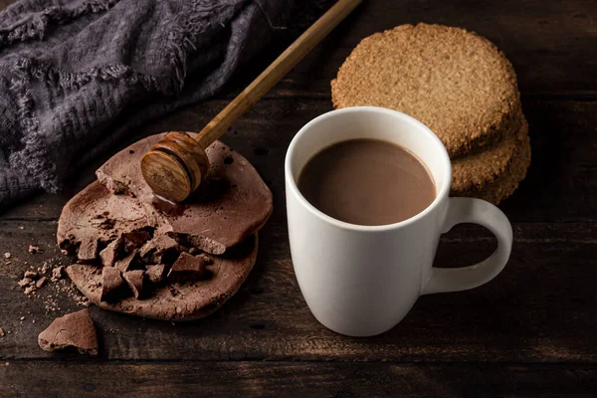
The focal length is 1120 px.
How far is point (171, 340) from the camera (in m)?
0.59
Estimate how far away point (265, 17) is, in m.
0.72
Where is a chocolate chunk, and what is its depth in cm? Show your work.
Position in the image: (176, 293)
Endpoints: (87, 297), (246, 277)
Span in the image = √((246 − 87)² + (297 − 277)²) = 160 px
Real span ≈ 8.7 cm
Distance from the camera = focal length × real span ÷ span in the image = 1120 × 8.7 ÷ 160 = 60.9 cm
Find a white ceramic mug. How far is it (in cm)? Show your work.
Position in the image: (380, 254)
Endpoints: (354, 108), (398, 321)
Span in the image = √((398 − 354)² + (321 − 108)²) = 217 px
Real span ≈ 10.7 cm
Distance from the camera = focal length × real span ÷ span in the image = 1120 × 10.7 ÷ 217 = 55.2 cm
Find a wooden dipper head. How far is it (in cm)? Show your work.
Position in the image: (175, 166)
Endpoints: (156, 194), (193, 139)
Span in the image = √((193 − 156)² + (194 − 139)²) = 66 px
Real span ≈ 3.7 cm
Distance from the camera = focal length × real span ÷ span in the image = 1120 × 3.7 ÷ 66 = 62.8 cm
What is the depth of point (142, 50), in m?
0.70
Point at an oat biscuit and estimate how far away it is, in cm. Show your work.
Position in the image: (435, 82)
Endpoints: (347, 60), (518, 103)
Span in the image = √((518 − 347)² + (103 − 60)²) = 176 px
Real span ≈ 10.5 cm
Distance from the camera = focal length × real span ÷ span in the image = 1120 × 10.5 ÷ 176 = 66.8 cm
